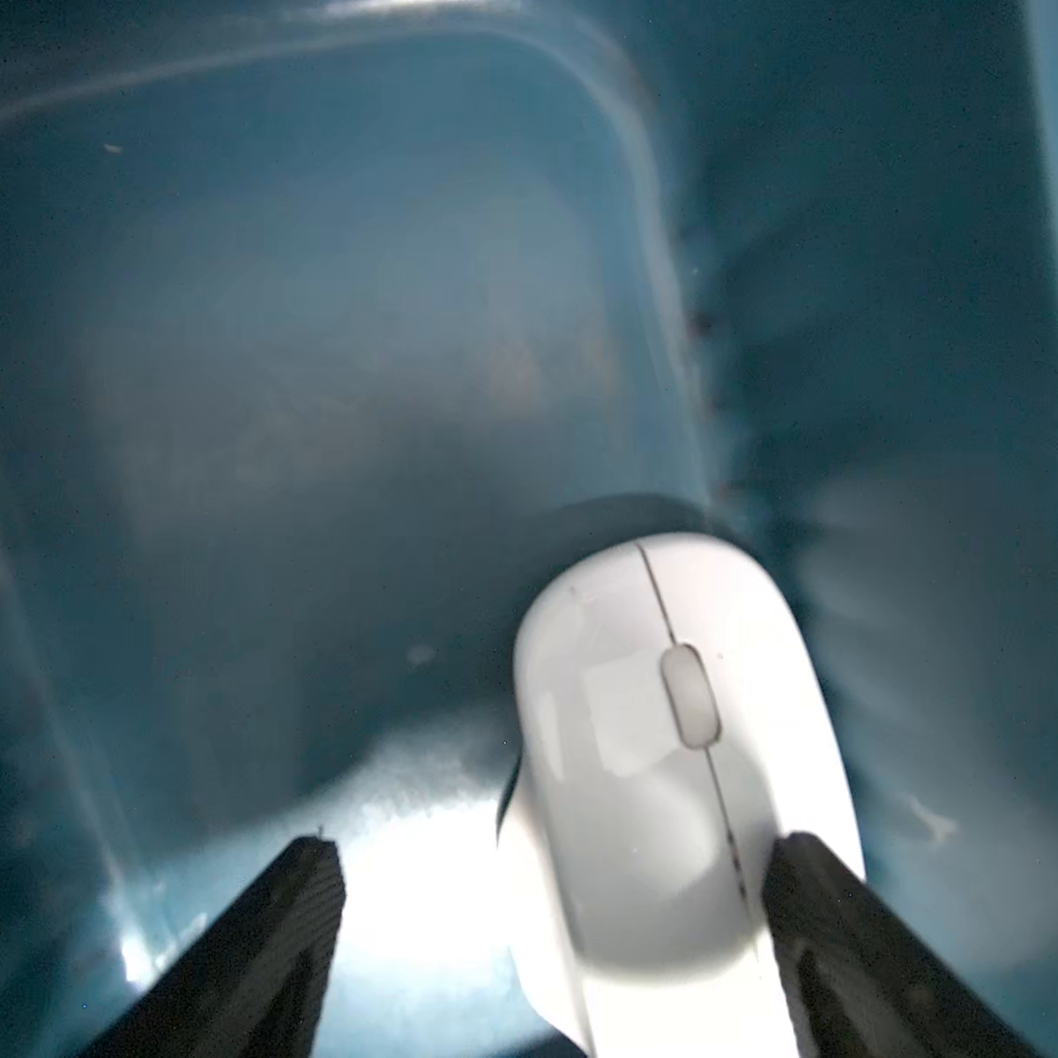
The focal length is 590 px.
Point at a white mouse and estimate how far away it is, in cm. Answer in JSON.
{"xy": [679, 736], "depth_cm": 9.4}
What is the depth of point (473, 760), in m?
0.115
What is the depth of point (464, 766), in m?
0.115
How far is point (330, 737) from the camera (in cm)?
11.0
